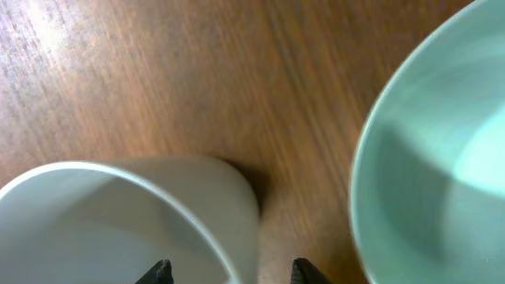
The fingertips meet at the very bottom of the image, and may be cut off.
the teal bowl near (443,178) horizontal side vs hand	Right
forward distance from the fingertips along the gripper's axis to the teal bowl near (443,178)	4.3 cm
